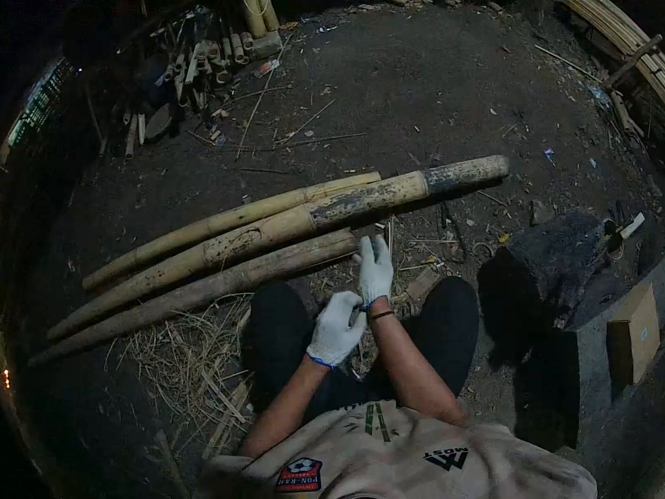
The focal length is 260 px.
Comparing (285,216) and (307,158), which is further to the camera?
(307,158)

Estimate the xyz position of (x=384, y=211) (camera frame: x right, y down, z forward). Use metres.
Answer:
(0.169, -0.123, 0.813)

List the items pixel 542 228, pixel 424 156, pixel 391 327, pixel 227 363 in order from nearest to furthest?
pixel 391 327 → pixel 542 228 → pixel 227 363 → pixel 424 156

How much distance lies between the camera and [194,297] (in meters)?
0.796

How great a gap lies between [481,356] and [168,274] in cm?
116.1

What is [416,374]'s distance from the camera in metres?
0.374

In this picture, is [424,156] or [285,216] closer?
[285,216]

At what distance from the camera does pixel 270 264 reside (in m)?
0.795

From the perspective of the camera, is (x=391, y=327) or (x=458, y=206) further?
(x=458, y=206)

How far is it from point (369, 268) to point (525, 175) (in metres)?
0.850

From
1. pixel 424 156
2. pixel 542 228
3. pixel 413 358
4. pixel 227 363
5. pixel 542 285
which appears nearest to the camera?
pixel 413 358

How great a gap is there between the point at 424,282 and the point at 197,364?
863 millimetres

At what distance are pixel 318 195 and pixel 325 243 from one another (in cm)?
16.5

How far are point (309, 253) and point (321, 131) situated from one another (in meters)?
0.514

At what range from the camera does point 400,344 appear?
16.24 inches

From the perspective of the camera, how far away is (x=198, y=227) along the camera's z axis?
80.3 centimetres

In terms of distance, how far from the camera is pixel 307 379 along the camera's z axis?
1.416ft

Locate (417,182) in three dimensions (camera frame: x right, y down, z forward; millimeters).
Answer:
(264, -213, 761)

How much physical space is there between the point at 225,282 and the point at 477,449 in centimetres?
80.4

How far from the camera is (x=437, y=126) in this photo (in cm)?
88.4

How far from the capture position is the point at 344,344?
0.443 m

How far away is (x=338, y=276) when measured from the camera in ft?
2.803

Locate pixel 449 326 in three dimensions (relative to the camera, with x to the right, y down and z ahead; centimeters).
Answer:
(45.7, 30.6, 90.2)
